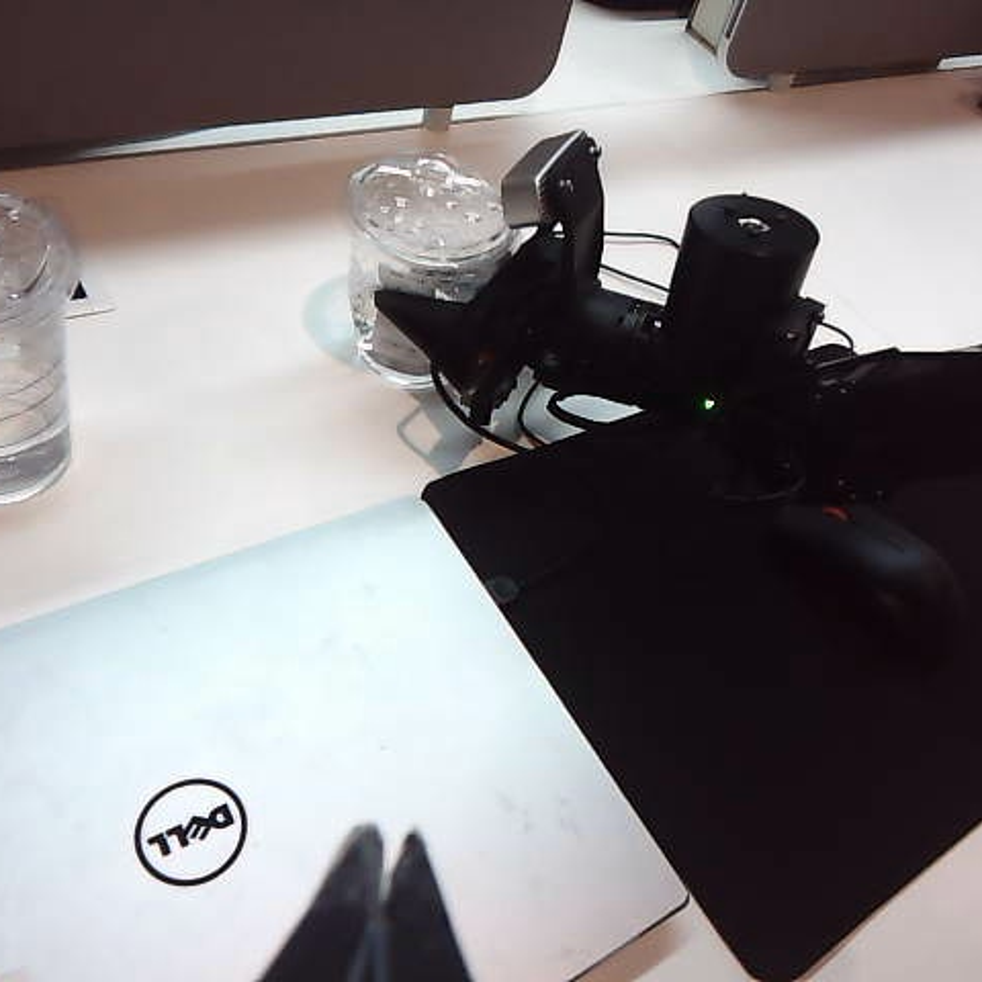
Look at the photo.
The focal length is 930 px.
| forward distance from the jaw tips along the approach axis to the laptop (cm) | 20.1 |
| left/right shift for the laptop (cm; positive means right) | -9.6 |
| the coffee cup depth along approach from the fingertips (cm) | 41.5 |
